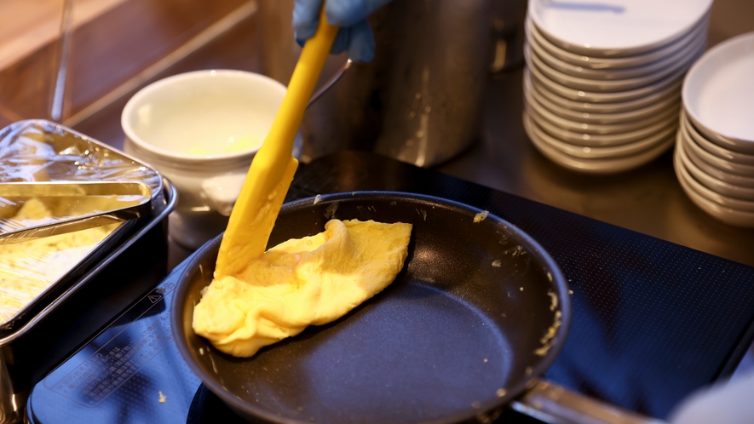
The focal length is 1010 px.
Operator: Which is nearest the camera out of the white plate seen at <618, 72> and the yellow silicone spatula seen at <273, 163>?
1. the yellow silicone spatula
2. the white plate
Robot: 1
Operator: So how far is the white plate seen at <618, 72> from the spot at <382, 64>?
1. 18.8 cm
2. 12.5 cm
3. 8.4 cm
Robot: 1
Operator: So how far away from us is the spot at <395, 114> in this picture?
1. 121.4 cm
2. 86.3 cm
Robot: 2
